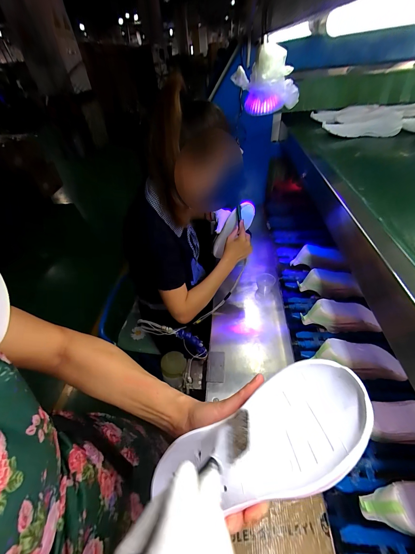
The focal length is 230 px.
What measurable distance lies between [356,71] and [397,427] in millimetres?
1174

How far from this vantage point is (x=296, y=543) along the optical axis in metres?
0.398

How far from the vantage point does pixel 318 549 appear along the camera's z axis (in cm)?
39.1

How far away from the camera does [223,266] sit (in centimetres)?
69.1

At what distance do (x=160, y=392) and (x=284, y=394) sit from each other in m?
0.161

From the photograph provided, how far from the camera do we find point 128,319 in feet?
3.417

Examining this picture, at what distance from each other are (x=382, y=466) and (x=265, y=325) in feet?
1.261

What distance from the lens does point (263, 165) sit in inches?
45.57

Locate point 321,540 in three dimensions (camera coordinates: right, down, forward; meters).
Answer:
(0.194, 0.448, 0.399)

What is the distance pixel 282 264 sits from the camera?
3.168ft

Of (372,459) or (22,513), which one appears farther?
(372,459)

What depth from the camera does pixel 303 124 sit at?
1.062m

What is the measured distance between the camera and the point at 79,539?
0.243 m

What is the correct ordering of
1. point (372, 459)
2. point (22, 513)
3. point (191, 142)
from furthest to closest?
point (191, 142), point (372, 459), point (22, 513)

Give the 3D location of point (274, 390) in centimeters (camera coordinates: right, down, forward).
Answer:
(6.9, 11.7, 24.2)

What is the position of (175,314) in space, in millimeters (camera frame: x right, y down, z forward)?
(-92, 108, 666)

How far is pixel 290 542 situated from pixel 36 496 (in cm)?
45.0

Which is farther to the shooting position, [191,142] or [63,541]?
[191,142]

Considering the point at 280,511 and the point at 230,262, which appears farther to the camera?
the point at 230,262

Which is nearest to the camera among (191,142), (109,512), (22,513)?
(22,513)

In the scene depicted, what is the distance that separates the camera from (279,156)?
1.087 m

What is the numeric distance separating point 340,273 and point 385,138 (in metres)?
0.484

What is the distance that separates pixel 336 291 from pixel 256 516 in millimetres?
701
